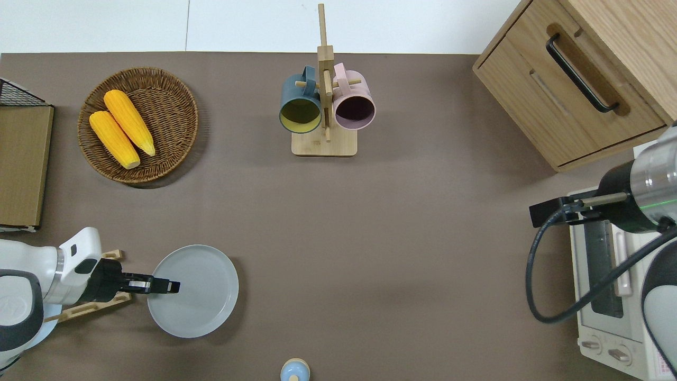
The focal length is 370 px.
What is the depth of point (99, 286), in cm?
60.7
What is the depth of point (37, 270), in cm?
53.8
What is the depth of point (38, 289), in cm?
51.6
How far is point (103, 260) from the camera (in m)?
0.634
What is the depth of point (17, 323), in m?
0.468
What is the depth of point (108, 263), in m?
0.632
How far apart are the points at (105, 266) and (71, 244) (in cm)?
6.4
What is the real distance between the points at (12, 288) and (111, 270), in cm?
14.8
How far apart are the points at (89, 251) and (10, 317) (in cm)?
12.4
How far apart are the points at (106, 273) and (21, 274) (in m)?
0.124
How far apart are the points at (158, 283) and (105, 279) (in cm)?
8.6
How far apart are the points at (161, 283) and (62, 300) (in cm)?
15.6
